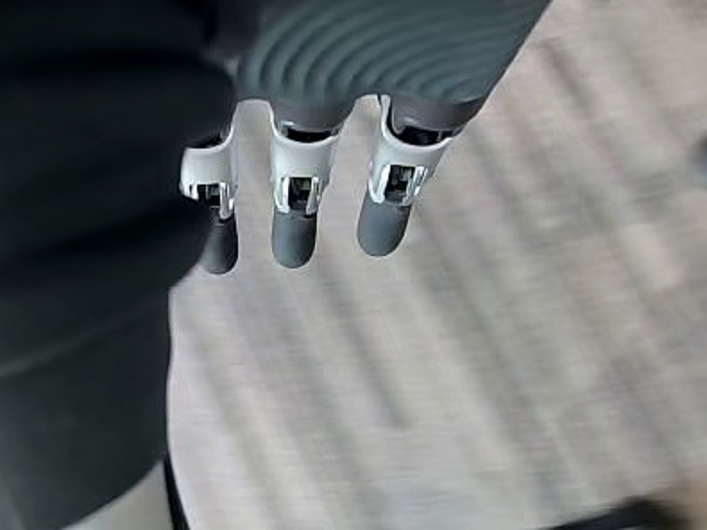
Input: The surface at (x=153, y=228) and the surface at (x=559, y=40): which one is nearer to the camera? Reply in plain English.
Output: The nearer one is the surface at (x=153, y=228).
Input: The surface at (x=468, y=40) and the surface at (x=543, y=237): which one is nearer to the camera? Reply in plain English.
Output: The nearer one is the surface at (x=468, y=40).
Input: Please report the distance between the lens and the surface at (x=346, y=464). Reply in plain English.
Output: Maybe 588 millimetres.
